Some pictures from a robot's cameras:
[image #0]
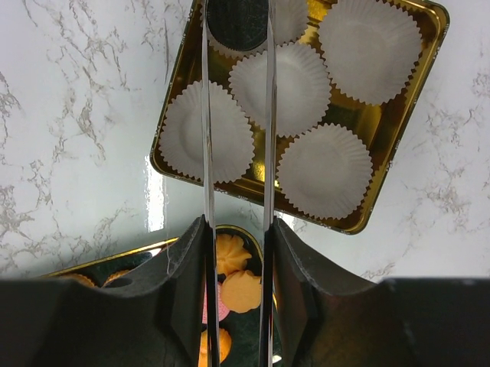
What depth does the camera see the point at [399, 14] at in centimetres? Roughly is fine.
22 centimetres
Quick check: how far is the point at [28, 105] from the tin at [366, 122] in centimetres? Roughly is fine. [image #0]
29 centimetres
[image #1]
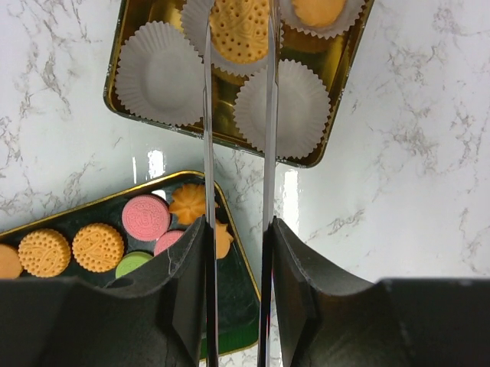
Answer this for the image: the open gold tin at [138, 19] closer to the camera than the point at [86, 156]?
Yes
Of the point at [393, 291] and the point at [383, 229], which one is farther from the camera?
The point at [383, 229]
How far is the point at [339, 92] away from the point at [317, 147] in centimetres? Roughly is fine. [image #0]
5 centimetres
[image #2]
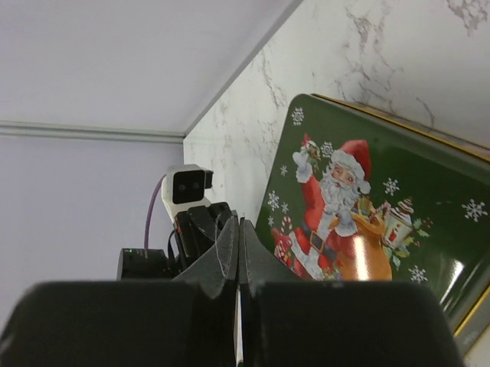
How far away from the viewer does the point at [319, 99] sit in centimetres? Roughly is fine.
21 centimetres
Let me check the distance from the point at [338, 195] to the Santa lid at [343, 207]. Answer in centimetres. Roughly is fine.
1 centimetre
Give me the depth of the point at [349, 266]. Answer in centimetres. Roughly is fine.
18 centimetres
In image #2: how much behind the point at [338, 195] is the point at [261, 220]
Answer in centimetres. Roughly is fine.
9 centimetres
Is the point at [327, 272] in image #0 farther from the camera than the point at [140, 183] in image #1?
No
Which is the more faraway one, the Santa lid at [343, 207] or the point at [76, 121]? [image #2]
The point at [76, 121]
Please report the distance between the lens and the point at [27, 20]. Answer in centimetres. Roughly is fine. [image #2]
38 centimetres
